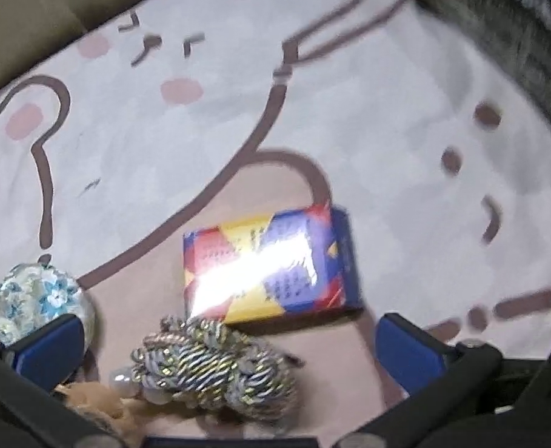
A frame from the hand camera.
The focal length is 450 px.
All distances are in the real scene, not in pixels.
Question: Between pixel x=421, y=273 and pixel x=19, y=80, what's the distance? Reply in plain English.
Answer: Estimated: 17.0 inches.

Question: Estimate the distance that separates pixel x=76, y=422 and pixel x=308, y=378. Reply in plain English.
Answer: 7.3 inches or so.

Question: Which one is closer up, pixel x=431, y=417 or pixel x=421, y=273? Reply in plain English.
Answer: Closer: pixel x=431, y=417

